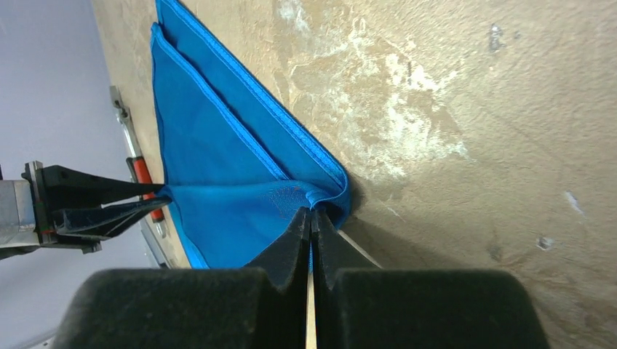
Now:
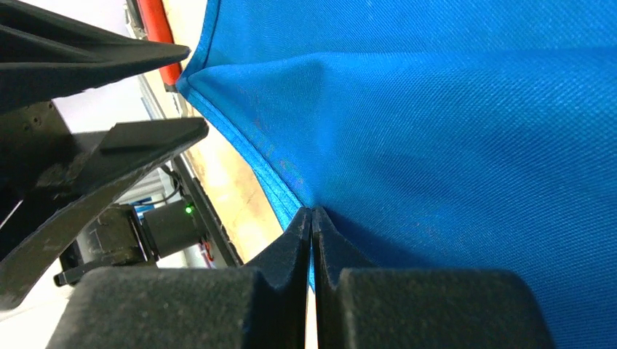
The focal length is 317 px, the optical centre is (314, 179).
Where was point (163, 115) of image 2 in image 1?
[155, 239]
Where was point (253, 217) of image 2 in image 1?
hidden
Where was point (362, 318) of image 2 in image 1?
on the gripper
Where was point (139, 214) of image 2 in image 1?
hidden
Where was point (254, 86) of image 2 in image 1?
[182, 214]
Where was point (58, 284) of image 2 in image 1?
out of view
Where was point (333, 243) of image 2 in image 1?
on the gripper
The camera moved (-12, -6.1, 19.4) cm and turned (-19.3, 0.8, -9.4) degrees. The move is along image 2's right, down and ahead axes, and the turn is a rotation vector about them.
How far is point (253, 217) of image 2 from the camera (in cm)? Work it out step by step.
Same point in image 1: hidden, so can't triangulate
Estimated depth ≈ 25.2 cm
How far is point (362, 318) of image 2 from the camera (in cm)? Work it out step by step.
Same point in image 1: it moves with the camera, so can't triangulate
Estimated depth ≈ 3.0 cm
